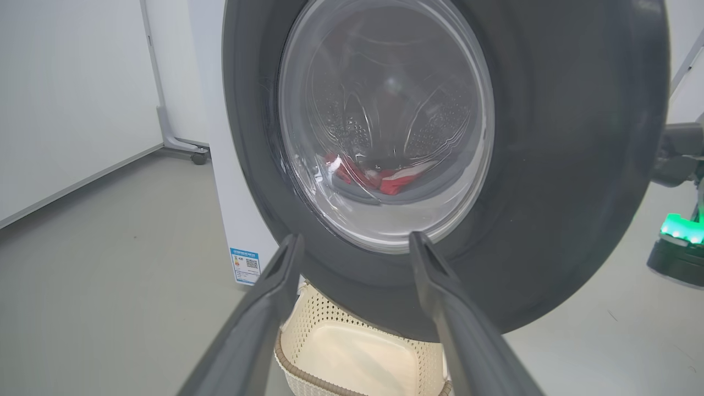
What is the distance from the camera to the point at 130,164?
1105 millimetres

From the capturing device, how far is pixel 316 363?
0.532m

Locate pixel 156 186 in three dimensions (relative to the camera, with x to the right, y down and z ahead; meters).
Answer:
(-0.735, -0.092, 0.992)

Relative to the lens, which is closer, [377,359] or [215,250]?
[377,359]

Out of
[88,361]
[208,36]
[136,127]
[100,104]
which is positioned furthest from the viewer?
[136,127]

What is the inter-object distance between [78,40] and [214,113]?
728 millimetres

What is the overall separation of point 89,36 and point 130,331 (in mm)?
868

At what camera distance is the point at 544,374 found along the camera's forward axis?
0.567 meters

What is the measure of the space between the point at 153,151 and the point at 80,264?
0.618 metres

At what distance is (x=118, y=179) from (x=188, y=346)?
0.835 metres

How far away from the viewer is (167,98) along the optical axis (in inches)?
42.07

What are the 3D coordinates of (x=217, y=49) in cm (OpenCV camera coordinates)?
(-19.3, -23.1, 37.6)

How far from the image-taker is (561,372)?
574 millimetres

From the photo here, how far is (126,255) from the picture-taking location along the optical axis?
0.704 meters

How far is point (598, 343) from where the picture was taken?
0.649 meters

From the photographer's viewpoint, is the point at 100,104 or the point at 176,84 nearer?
the point at 100,104

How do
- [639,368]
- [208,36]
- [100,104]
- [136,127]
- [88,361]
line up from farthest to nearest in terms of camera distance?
[136,127], [100,104], [639,368], [88,361], [208,36]

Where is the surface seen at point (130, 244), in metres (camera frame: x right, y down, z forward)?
(-0.624, 0.094, 0.739)

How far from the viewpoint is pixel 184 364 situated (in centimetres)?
49.8

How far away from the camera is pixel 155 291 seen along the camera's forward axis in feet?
2.052

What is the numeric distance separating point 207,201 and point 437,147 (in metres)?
0.836

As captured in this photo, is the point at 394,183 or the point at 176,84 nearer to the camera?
the point at 394,183

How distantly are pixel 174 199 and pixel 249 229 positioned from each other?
0.576m
